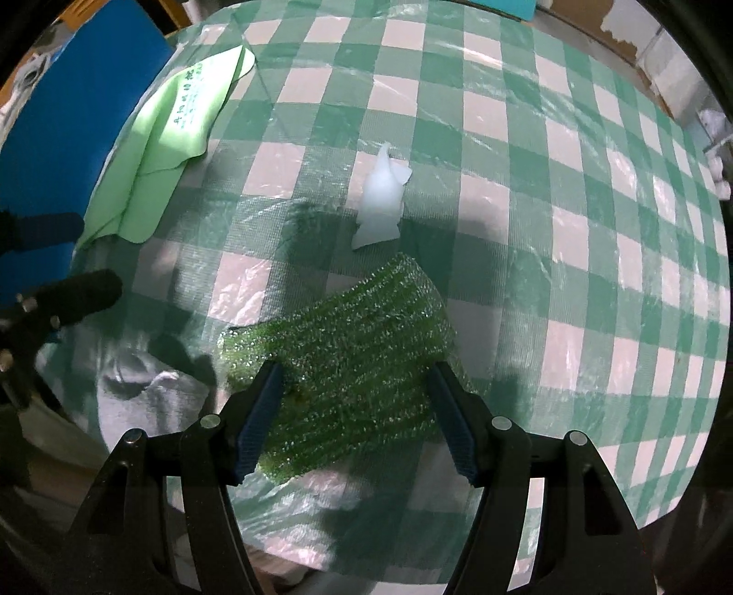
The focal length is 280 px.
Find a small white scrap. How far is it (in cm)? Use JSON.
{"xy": [382, 201], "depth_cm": 13.7}
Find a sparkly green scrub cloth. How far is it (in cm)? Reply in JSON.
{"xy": [358, 347], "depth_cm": 12.1}
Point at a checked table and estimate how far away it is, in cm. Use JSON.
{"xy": [549, 137], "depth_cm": 13.1}
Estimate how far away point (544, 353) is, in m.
0.122
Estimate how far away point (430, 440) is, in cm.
11.5
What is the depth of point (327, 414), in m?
0.115
